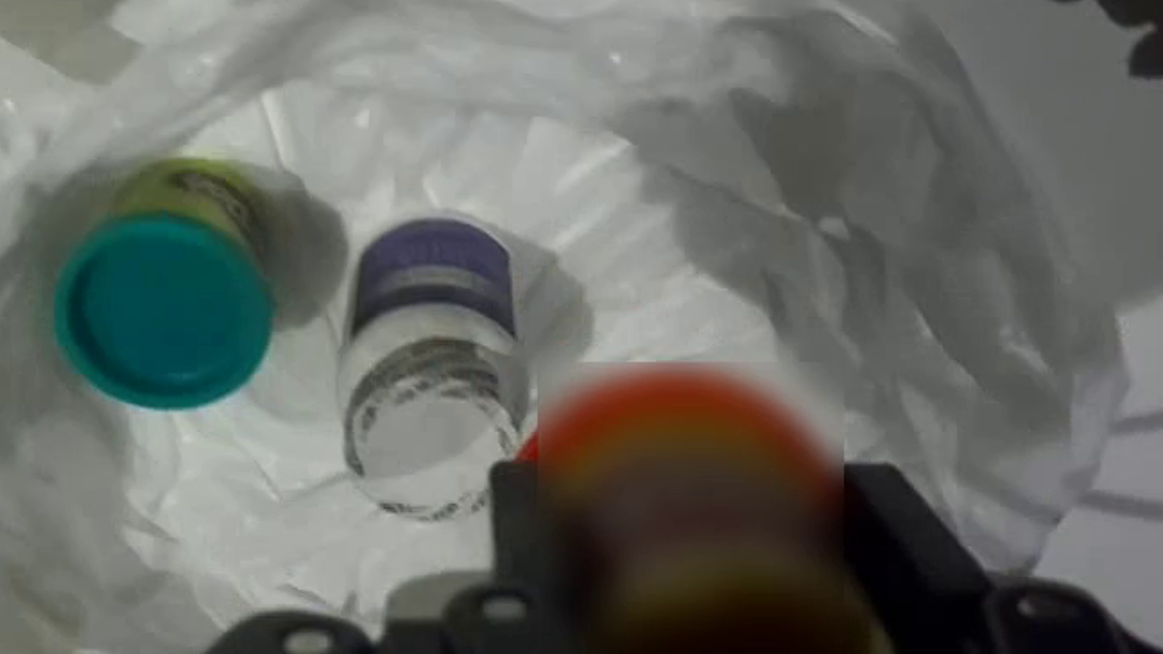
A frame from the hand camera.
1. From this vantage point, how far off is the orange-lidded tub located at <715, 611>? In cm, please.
About 13.3 cm
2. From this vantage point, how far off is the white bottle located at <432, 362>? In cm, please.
About 28.8 cm
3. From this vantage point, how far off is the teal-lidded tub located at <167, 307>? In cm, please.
About 30.7 cm
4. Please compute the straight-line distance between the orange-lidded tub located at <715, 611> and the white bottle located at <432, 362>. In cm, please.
About 16.1 cm
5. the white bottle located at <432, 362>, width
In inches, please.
About 1.6 in
